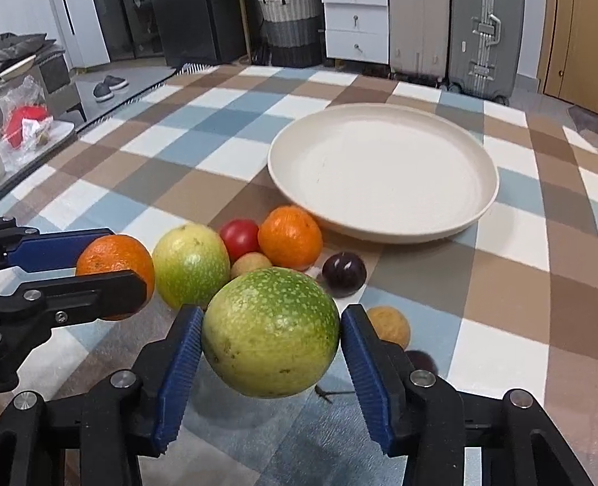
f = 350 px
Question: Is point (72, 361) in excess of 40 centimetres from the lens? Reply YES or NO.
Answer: NO

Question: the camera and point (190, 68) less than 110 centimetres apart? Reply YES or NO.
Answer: NO

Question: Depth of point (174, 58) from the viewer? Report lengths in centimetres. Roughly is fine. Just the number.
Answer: 268

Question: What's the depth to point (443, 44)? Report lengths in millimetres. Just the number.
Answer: 1749

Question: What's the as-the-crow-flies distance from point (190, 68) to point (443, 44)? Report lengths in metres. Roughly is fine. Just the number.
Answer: 2.01

